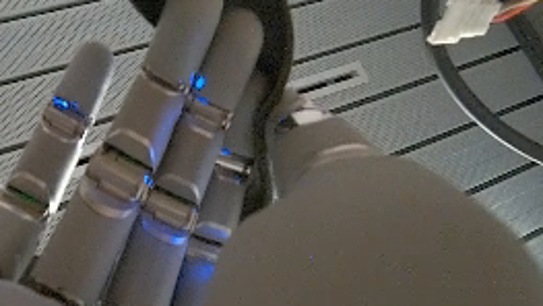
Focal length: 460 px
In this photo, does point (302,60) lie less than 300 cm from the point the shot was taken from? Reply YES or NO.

YES

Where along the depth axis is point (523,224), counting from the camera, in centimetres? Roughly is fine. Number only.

191

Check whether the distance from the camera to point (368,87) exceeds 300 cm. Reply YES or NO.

NO

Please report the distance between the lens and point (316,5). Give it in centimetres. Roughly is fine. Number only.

185

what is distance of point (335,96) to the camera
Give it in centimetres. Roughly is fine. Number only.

174

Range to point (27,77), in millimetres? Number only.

1277

